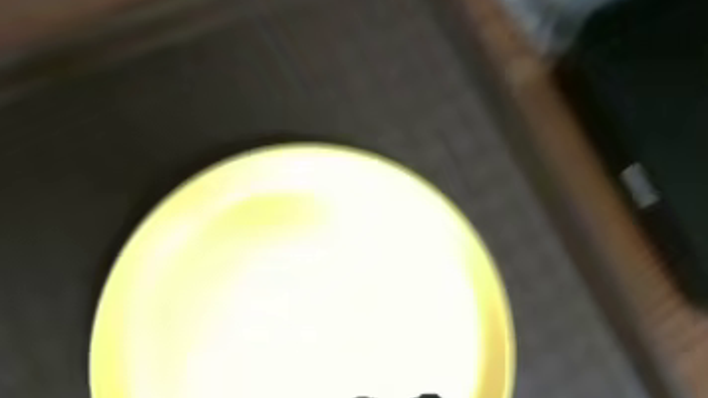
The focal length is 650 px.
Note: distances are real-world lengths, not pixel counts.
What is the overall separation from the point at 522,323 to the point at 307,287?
0.111 meters

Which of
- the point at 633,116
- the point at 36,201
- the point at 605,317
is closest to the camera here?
the point at 36,201

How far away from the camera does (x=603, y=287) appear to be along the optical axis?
1.107 feet

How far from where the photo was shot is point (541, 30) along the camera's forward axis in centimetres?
36.9

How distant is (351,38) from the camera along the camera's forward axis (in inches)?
13.85

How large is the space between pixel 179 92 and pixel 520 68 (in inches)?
7.33

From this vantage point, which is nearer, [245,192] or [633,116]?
[245,192]

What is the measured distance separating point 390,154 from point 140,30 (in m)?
0.141

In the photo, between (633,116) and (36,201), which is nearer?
(36,201)

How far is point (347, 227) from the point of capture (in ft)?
1.047

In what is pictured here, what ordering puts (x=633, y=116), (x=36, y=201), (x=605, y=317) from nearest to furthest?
(x=36, y=201)
(x=605, y=317)
(x=633, y=116)

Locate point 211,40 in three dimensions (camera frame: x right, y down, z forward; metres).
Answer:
(-0.073, -0.082, 0.339)

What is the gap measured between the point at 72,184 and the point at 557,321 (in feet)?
0.814

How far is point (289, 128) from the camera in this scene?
1.092ft

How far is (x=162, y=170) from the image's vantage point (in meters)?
0.317

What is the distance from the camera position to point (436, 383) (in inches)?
12.22

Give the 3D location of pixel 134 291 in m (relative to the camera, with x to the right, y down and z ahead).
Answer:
(-0.099, 0.042, 0.295)

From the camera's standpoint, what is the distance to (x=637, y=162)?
0.326 meters

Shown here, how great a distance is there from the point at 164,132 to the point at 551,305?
215mm

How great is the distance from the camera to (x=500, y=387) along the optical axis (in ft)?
1.002

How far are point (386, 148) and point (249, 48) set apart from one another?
0.291 feet

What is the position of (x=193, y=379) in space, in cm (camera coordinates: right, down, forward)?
(-7.1, 8.1, 29.2)
